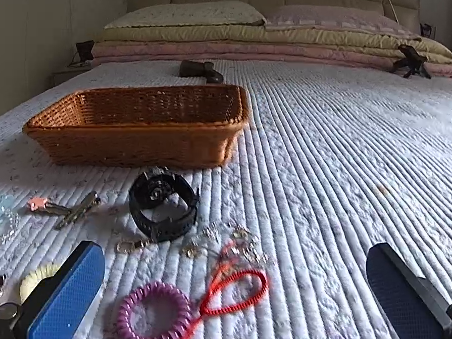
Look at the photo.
Is the black watch less than 0.15 meters wide?
yes
Compared to the wicker basket at (187, 127), which way vertically is the black watch in the image, down or up?
down
Give the horizontal direction the black watch has to move in to be centred in the image.
right
